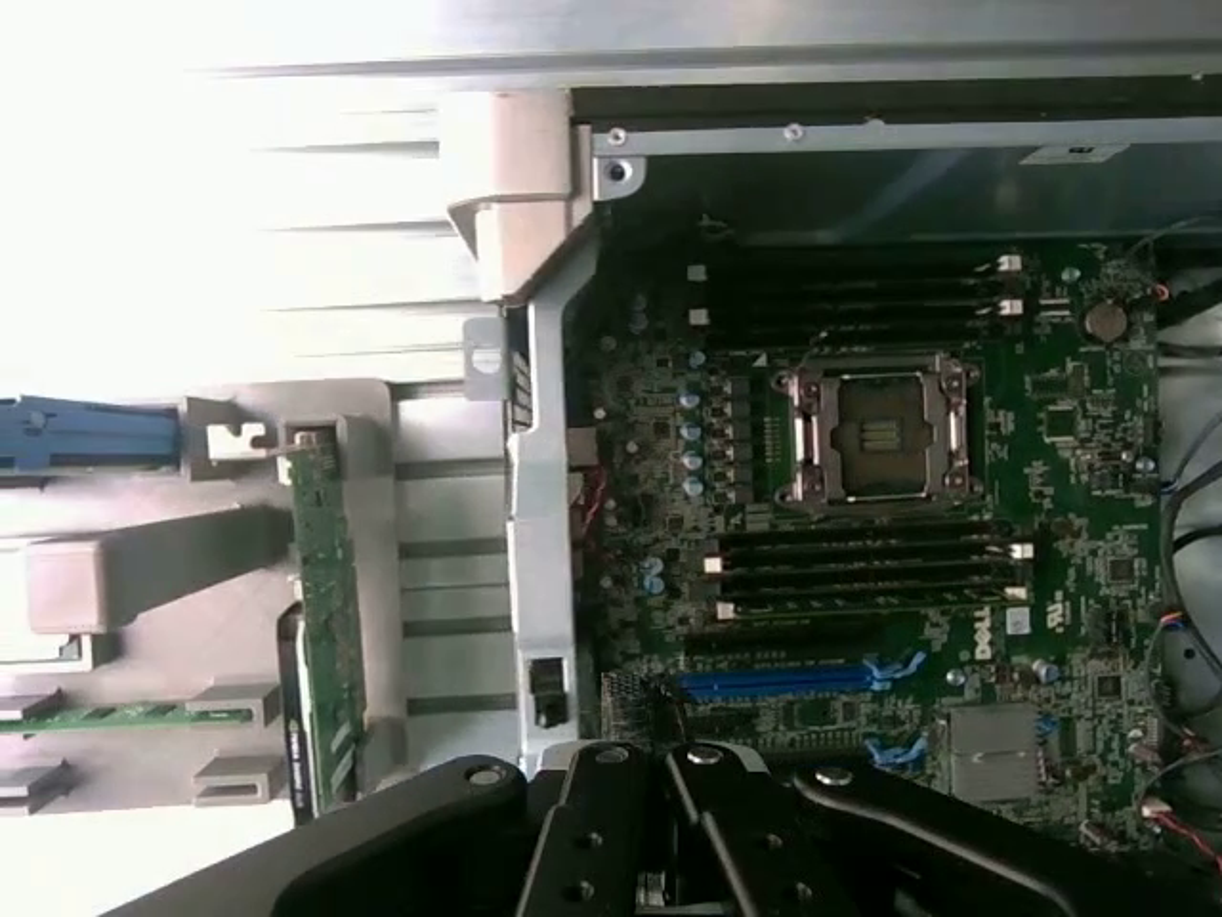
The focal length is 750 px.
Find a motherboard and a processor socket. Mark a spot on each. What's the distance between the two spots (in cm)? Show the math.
Motherboard: at (867, 501), depth ≈ 36.1 cm
Processor socket: at (881, 421), depth ≈ 36.1 cm
Difference in the image plane ≈ 3.9 cm
Depth difference = 36.1 - 36.1 = 0.0 cm
Total distance = sqrt(difference in the image plane^2 + depth difference^2) = sqrt(3.9^2 + 0.0^2) = 3.9 cm
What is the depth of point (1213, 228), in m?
0.35
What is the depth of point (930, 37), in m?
0.37
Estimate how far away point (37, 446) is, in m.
0.24
